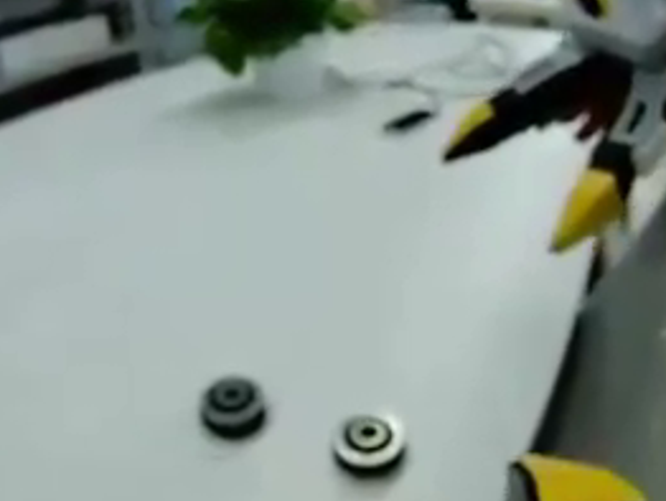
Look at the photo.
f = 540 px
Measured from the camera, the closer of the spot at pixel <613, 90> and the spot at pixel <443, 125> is the spot at pixel <613, 90>.
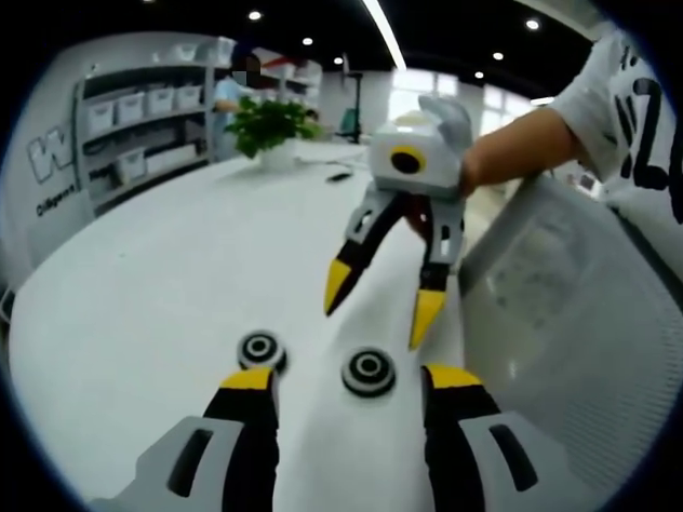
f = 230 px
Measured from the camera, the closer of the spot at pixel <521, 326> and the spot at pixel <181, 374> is the spot at pixel <181, 374>.
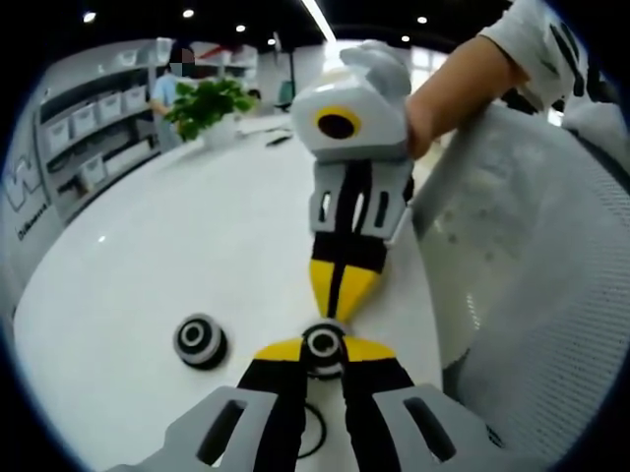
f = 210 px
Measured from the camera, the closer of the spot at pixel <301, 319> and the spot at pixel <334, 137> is the spot at pixel <334, 137>.
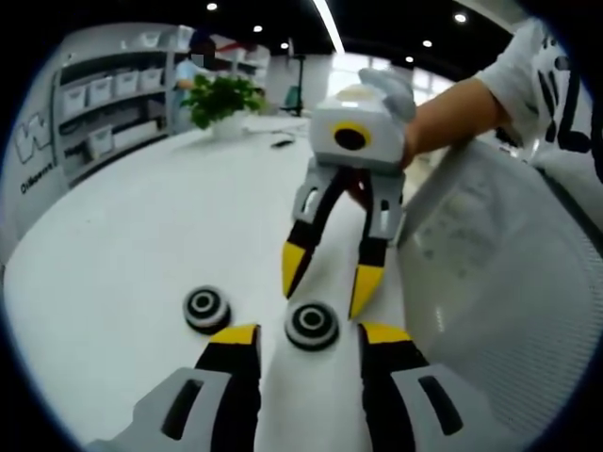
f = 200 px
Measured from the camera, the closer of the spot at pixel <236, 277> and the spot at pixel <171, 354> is the spot at pixel <171, 354>.
